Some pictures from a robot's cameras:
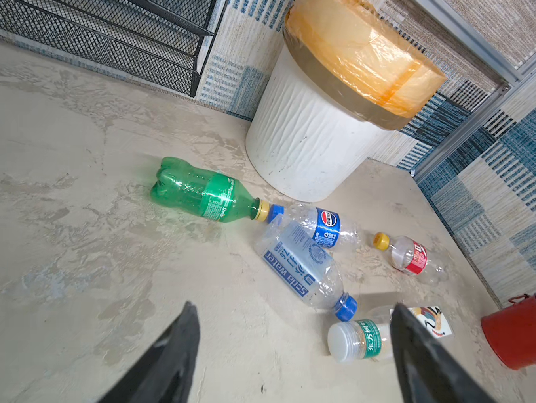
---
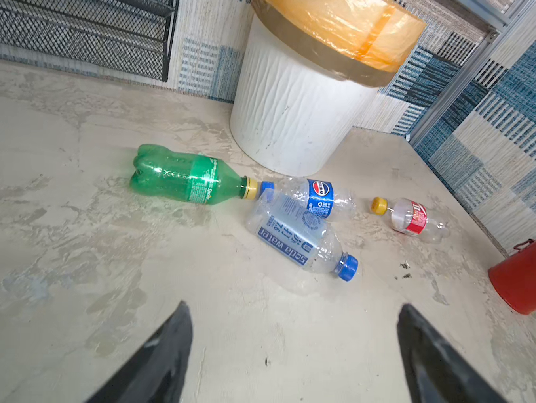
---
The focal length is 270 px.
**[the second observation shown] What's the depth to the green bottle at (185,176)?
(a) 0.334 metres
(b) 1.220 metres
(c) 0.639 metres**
a

